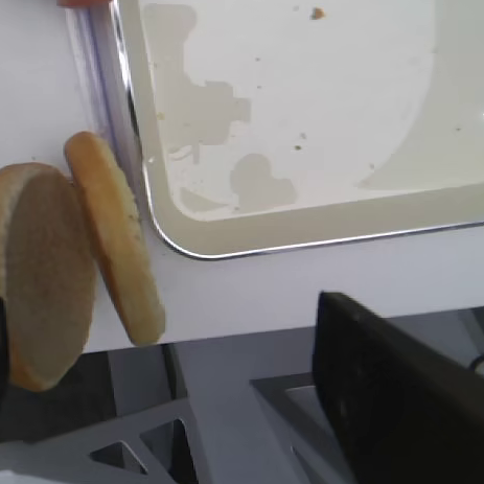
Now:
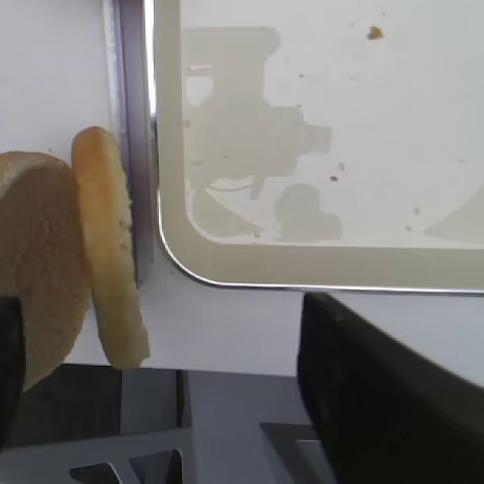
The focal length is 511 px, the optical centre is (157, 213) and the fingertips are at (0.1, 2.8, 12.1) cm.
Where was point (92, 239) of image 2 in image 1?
[108, 235]
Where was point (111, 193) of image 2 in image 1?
[117, 191]
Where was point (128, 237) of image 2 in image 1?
[138, 228]
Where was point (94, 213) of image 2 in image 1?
[105, 212]
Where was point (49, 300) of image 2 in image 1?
[63, 297]
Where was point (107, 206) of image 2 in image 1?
[116, 203]
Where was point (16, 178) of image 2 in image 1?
[22, 189]
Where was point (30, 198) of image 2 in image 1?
[34, 205]
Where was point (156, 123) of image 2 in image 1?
[135, 119]
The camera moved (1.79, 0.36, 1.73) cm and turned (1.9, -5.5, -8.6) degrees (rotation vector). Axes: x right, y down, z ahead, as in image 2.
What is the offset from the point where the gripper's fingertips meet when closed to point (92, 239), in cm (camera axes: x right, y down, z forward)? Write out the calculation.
Match in image 1: (108, 235)
Lens distortion: small
Corrected for the turn = (108, 235) rotated by (-1.9, 5.5, 8.6) degrees = (153, 248)
Shift in x = 153 - 92 = 61 px
Pixels from centre = 153 - 157 = -4 px
Depth = (focal length * move right - pixels from centre * move ahead) / shift = (511 * 1.79 - (-4) * 1.73) / 61 = (914.69 - (-6.92)) / 61 = 921.61 / 61 = 15.1 cm
Right of the camera = (x - centre x) * depth / focal length = (92 - 157) * 15.1 / 511 = -1.9 cm
Down from the camera = (y - centre y) * depth / focal length = (239 - 213) * 15.1 / 511 = 0.8 cm
Offset = (right, down, depth) - fingertips = (-1.9, 0.8, 15.1) - (0.1, 2.8, 12.1) = (-2.0, -2.0, 3.0) cm
Between the fingers? no
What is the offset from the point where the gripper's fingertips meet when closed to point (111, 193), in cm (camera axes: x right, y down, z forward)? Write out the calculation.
Match in image 1: (117, 191)
Lens distortion: small
Corrected for the turn = (117, 191) rotated by (-1.9, 5.5, 8.6) degrees = (168, 206)
Shift in x = 168 - 111 = 57 px
Pixels from centre = 168 - 157 = 11 px
Depth = (focal length * move right - pixels from centre * move ahead) / shift = (511 * 1.79 - 11 * 1.73) / 57 = (914.69 - 19.03) / 57 = 895.66 / 57 = 15.7 cm
Right of the camera = (x - centre x) * depth / focal length = (111 - 157) * 15.7 / 511 = -1.4 cm
Down from the camera = (y - centre y) * depth / focal length = (193 - 213) * 15.7 / 511 = -0.6 cm
Offset = (right, down, depth) - fingertips = (-1.4, -0.6, 15.7) - (0.1, 2.8, 12.1) = (-1.5, -3.4, 3.6) cm
Between the fingers? no
